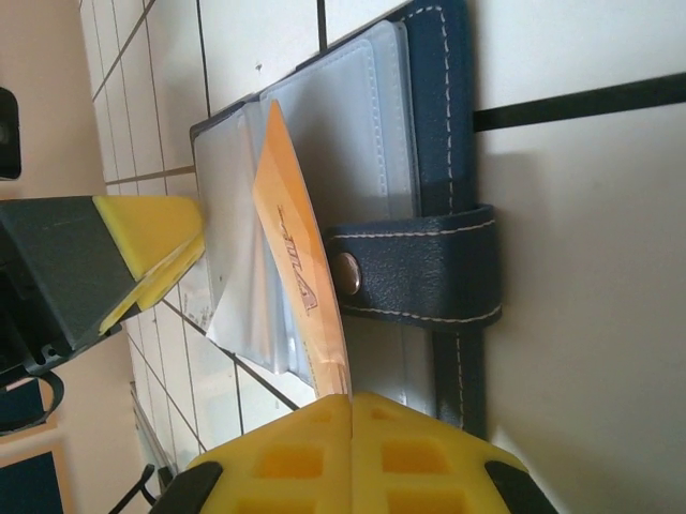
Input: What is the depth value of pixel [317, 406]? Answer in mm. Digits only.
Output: 83
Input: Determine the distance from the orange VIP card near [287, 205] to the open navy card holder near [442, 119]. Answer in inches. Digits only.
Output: 1.8
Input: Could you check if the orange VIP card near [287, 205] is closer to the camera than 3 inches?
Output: No
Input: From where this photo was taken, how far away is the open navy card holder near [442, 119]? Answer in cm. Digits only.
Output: 8.1
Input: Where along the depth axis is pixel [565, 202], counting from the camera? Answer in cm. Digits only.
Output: 7.1
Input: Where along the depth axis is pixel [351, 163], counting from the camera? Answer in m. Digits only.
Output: 0.104
